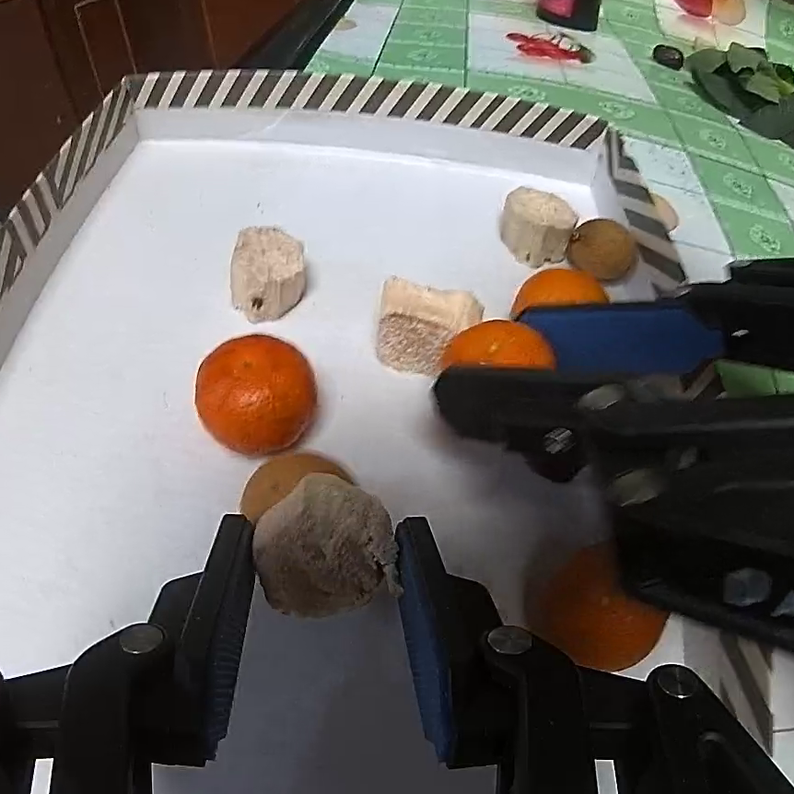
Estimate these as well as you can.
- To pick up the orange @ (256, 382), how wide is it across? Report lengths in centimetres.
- about 3.1 centimetres
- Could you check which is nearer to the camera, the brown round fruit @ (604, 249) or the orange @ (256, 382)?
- the orange
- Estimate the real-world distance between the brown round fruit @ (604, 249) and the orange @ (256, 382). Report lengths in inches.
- about 5.3 inches
